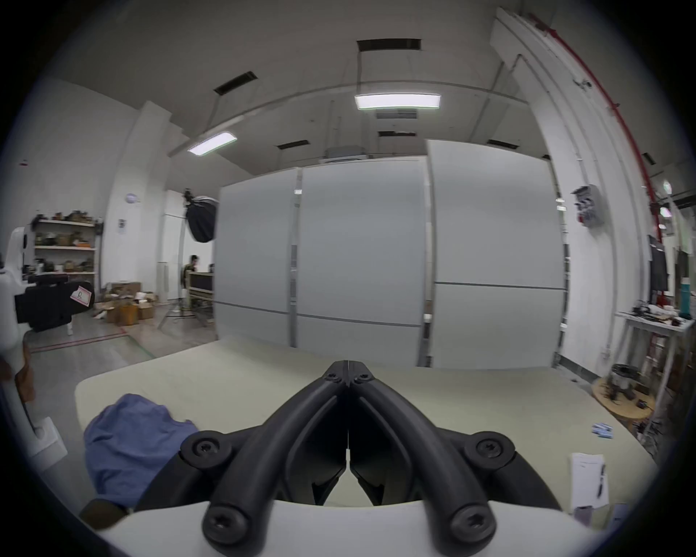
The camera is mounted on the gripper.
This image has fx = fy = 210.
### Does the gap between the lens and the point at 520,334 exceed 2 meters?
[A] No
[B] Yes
A

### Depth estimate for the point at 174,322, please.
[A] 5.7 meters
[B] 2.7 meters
B

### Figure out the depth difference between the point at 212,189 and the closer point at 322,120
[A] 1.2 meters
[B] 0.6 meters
A

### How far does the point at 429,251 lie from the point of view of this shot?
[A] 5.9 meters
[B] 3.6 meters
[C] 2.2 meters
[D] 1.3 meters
D

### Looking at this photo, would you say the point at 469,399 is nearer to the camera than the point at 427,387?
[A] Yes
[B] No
A

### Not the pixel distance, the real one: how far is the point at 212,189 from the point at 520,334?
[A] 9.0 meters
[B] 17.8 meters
A

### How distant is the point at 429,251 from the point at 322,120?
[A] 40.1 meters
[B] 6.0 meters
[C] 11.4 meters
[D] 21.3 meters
B

